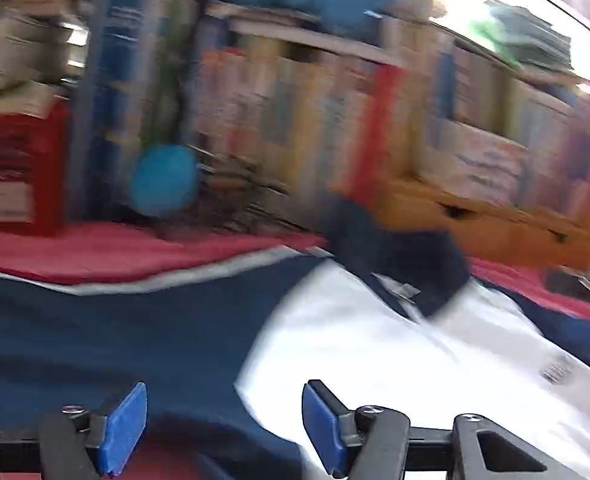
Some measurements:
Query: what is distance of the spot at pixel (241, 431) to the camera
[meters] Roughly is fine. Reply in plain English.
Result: It's roughly 0.18 m from the lens.
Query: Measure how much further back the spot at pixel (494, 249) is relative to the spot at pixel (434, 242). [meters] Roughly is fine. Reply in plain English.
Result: Roughly 0.14 m farther from the camera.
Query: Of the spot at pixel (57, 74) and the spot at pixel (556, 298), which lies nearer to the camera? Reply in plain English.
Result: The spot at pixel (57, 74), by the look of it.
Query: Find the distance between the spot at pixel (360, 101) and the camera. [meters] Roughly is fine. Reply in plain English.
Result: It's about 0.51 m away.
